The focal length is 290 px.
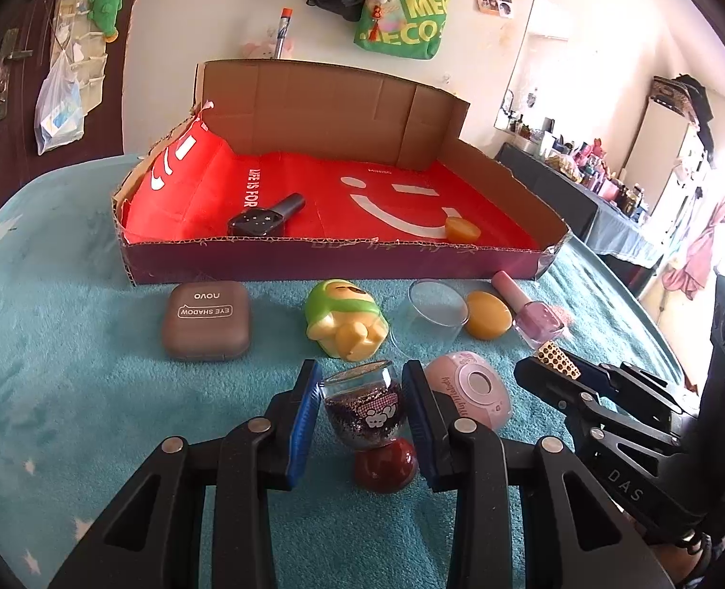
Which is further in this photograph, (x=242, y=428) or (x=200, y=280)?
(x=200, y=280)

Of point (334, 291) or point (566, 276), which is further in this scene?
point (566, 276)

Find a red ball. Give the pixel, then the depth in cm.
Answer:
(384,464), 9.9 cm

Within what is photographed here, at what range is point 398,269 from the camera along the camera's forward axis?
205 millimetres

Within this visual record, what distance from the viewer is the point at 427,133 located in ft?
1.26

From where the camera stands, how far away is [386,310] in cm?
19.2

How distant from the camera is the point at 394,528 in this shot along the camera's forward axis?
0.310 ft

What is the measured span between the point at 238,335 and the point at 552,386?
0.530ft

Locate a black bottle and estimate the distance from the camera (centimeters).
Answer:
[268,217], 19.9 centimeters

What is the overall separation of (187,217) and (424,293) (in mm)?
182

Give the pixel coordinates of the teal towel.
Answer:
(75, 394)

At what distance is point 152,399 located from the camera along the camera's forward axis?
0.11 metres

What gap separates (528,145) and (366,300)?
1534mm

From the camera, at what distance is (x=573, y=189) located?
0.89 m

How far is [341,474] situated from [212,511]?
5.9cm

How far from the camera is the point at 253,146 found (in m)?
0.34

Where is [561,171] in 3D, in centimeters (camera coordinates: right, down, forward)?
(97.1, -59.7, 110.3)

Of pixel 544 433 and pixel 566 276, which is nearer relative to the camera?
pixel 544 433

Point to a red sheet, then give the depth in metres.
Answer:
(373, 213), 0.279 metres

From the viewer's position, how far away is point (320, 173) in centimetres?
32.9

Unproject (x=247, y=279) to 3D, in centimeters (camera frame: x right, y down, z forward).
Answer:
(-7.4, -1.0, 18.0)

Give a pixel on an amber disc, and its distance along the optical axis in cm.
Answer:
(462, 229), 26.6 cm

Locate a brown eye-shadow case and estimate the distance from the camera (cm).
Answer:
(204, 320), 13.2 cm
